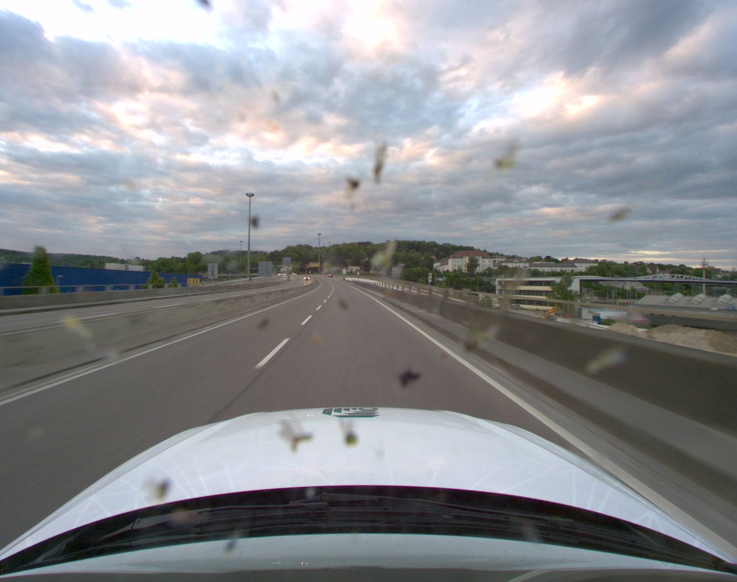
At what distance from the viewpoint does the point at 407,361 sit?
21.1 feet

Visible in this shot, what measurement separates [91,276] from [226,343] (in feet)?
283

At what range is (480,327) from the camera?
869cm

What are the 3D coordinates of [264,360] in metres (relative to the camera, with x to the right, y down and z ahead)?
(-2.00, 1.30, 6.47)

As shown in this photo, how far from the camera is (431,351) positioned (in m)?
7.30

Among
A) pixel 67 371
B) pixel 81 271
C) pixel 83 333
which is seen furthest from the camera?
pixel 81 271

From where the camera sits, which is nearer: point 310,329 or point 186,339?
point 186,339

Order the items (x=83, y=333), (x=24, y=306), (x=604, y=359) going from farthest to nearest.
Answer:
(x=24, y=306) → (x=83, y=333) → (x=604, y=359)

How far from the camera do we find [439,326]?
1007 centimetres

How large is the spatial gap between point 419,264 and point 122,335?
5489 cm

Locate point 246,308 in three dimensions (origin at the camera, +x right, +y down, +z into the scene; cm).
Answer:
(-641, 90, 1757)

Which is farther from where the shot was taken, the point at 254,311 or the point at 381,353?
the point at 254,311

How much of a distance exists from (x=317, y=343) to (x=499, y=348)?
4029 millimetres

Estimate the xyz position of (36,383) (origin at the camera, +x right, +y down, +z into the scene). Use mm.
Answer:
(-5029, 1392, 4906)

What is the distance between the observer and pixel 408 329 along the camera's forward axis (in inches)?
412

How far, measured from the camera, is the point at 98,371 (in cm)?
563

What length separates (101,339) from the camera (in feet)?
24.5

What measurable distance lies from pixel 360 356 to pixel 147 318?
6.60m

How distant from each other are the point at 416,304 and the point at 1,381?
46.7 feet

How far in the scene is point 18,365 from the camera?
537 centimetres

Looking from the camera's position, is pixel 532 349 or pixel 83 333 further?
pixel 83 333

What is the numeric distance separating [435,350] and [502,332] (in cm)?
148

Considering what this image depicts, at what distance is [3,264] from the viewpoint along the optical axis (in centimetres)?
4927
